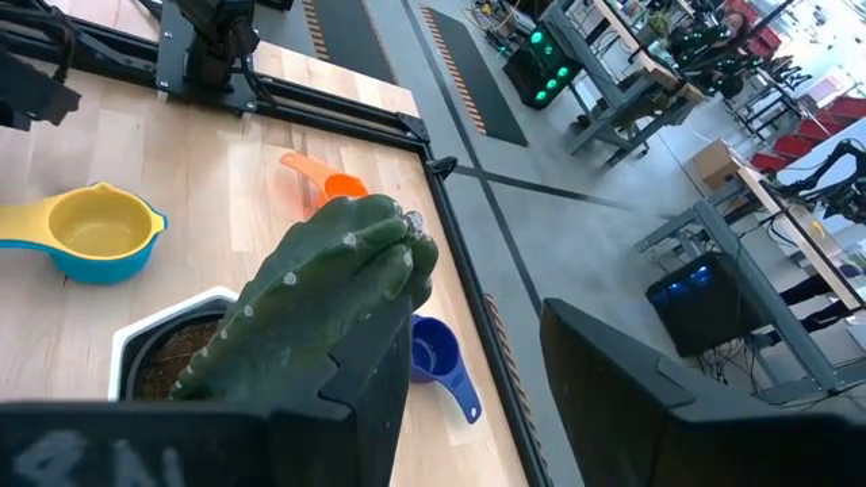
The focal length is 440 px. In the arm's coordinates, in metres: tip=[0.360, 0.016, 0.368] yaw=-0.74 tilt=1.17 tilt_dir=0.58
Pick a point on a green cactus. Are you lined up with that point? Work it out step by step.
Green cactus: pixel (318, 290)
Where the gripper would land if lowered vertically: below the image
Gap right in the image ≈ -0.025 m
Gap up in the image ≈ 0.039 m
Image right, in the arm's axes = (cos(yaw), sin(yaw)) = (cos(-0.74), sin(-0.74)) = (0.738, -0.674)
Image up, in the arm's axes = (-sin(yaw), cos(yaw)) = (0.674, 0.738)
Move = gap right × image right + gap up × image up = -0.025 × (0.738, -0.674) + 0.039 × (0.674, 0.738) = (0.008, 0.046) m
Goal = tip + move = (0.360, 0.016) + (0.008, 0.046) = (0.368, 0.062) m
Distance to move = √(0.008² + 0.046²) = 0.047 m
Lined up (within 0.02 m)? 0.047 ≥ 0.02, so no
